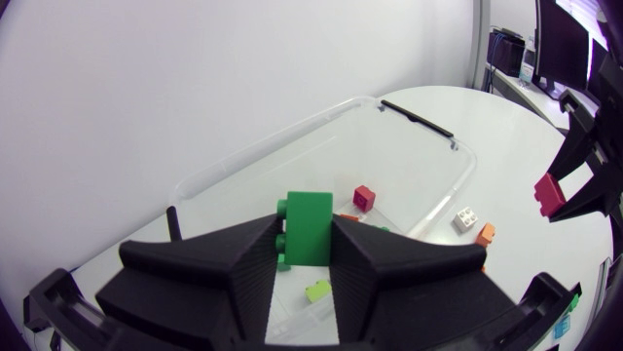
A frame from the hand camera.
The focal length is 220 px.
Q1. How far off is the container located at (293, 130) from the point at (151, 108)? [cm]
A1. Best guess: 28.2 cm.

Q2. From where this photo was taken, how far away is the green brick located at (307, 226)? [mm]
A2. It's roughly 94 mm from the lens.

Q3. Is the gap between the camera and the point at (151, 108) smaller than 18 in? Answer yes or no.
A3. yes

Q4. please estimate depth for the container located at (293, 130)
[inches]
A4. That's 10.2 in.

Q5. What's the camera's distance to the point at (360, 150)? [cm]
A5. 33.1 cm, roughly.

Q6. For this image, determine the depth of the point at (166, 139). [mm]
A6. It's 375 mm away.

